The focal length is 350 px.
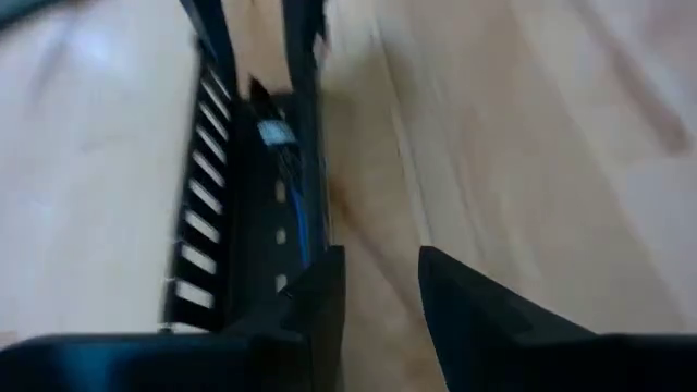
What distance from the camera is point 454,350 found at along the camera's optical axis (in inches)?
3.11

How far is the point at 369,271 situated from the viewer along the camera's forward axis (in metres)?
0.159

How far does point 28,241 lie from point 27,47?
0.170m

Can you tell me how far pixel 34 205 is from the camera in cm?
19.4

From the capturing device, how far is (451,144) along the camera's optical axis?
184mm

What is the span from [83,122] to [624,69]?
0.323 meters

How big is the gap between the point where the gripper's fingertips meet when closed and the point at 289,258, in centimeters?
6.1

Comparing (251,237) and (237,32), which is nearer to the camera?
(251,237)

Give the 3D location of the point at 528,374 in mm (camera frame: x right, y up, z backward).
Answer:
(27, -26, -52)

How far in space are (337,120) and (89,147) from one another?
0.150 m

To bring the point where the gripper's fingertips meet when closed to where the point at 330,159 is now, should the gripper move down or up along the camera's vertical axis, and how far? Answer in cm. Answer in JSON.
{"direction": "up", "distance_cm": 4.0}

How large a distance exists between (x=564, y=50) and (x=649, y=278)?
0.134 metres

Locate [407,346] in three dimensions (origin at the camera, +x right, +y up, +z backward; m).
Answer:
(0.023, -0.061, -0.144)

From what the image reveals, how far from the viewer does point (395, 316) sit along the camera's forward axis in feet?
0.491

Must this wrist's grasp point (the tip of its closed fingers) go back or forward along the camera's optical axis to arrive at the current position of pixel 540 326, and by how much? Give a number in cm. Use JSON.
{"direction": "back", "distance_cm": 5.0}

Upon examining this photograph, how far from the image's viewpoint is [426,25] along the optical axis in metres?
0.226

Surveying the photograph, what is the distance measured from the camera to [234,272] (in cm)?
15.9

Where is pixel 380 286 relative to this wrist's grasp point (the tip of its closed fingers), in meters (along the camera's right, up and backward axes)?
(0.003, -0.020, -0.046)

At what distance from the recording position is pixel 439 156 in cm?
18.2

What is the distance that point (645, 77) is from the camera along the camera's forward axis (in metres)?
0.190

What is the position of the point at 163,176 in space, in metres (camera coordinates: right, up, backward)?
(-0.104, 0.012, -0.194)

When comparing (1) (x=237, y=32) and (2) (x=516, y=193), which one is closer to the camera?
(2) (x=516, y=193)

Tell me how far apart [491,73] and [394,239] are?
116mm

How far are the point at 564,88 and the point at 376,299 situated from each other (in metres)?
0.155
